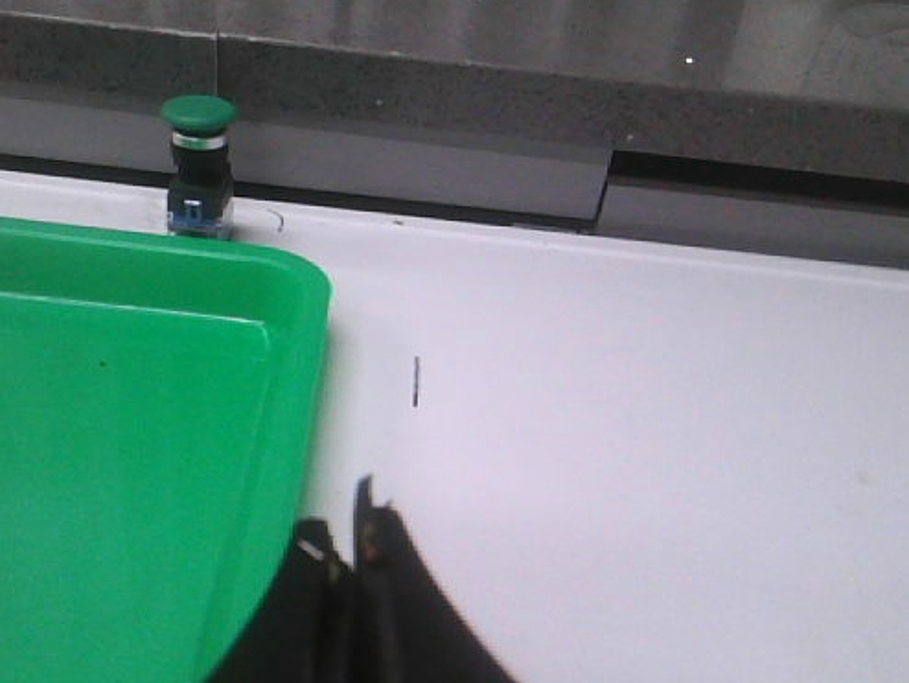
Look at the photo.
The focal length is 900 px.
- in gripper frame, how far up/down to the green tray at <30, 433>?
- Move 8.6 centimetres down.
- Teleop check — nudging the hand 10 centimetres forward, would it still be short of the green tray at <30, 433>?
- yep
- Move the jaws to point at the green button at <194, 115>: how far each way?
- Move 7.4 centimetres left and 1.7 centimetres up.
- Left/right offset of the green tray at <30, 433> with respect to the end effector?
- Something like 12.1 centimetres left.
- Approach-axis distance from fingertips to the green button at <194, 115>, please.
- Approx. 35.9 centimetres.
